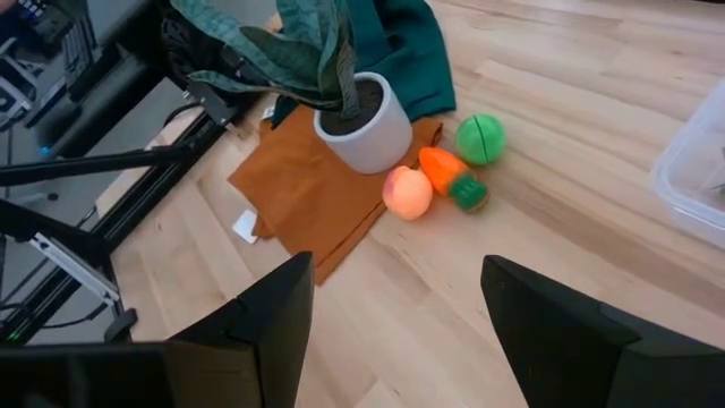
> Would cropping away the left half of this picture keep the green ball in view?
yes
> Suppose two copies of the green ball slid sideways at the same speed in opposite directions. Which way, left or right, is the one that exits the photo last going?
left
